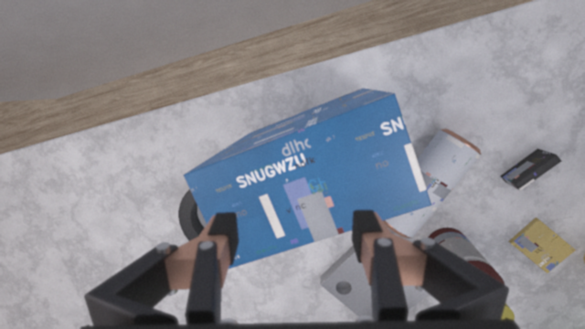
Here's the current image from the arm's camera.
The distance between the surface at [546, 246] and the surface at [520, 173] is 0.115 meters.
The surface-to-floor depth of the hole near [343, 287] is 0.013 meters.
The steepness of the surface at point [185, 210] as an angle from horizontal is 0 deg.
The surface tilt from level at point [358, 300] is 0 deg.
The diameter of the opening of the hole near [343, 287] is 0.022 meters.
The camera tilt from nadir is 15 deg.
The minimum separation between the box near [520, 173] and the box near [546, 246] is 0.063 meters.
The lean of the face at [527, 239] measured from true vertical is 90 deg.
